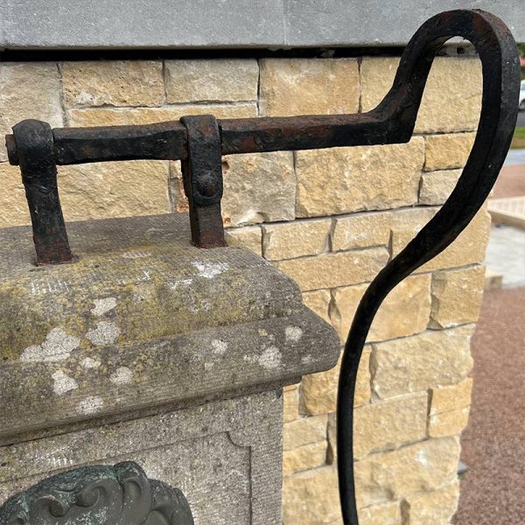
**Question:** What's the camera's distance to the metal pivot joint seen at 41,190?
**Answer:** Looking through the camera, the metal pivot joint seen at 41,190 is about 1.10m away.

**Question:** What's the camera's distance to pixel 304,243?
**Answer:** Looking through the camera, pixel 304,243 is about 1.91m away.

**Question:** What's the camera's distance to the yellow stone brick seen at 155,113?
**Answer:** Looking through the camera, the yellow stone brick seen at 155,113 is about 1.69m away.

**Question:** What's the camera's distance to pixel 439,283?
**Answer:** Looking through the camera, pixel 439,283 is about 2.08m away.

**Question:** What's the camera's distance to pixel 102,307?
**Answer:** Looking through the camera, pixel 102,307 is about 1.07m away.

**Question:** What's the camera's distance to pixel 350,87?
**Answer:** Looking through the camera, pixel 350,87 is about 1.82m away.

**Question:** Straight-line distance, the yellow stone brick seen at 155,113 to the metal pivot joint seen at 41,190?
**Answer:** Straight-line distance, the yellow stone brick seen at 155,113 to the metal pivot joint seen at 41,190: 0.62m.

